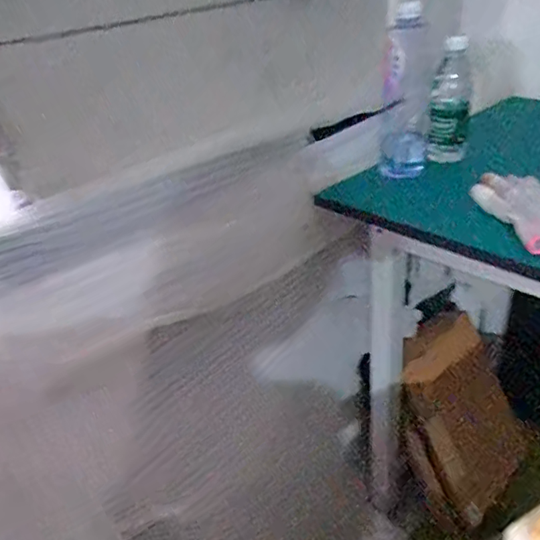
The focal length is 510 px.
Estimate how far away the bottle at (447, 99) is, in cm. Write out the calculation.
Endpoints: (456, 34), (442, 163)
Physical size ≈ 19.4 cm
Apparent size = sqrt((456 - 442)^2 + (163 - 34)^2) = 130 px
Distance = focal length * physical size / apparent size = 510 * 19.4 / 130 = 76.1 cm
